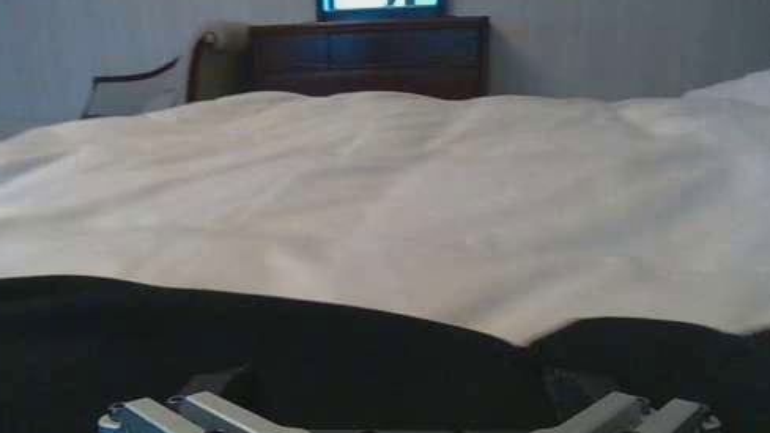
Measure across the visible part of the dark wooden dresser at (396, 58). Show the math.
Real span ≈ 113.5 cm
Endpoints: (251, 58), (487, 58)
Span in the image = 487 − 251 = 236 px
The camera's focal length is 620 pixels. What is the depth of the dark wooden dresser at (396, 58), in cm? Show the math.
Depth = focal length × real span ÷ span in the image = 620 × 113.5 ÷ 236 = 298.2 cm
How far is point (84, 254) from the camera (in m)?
0.340
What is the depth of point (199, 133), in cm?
87.5
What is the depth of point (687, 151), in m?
0.598
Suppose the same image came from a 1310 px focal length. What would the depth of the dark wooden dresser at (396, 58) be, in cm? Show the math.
Depth = focal length × real span ÷ span in the image = 1310 × 113.5 ÷ 236 = 630.0 cm
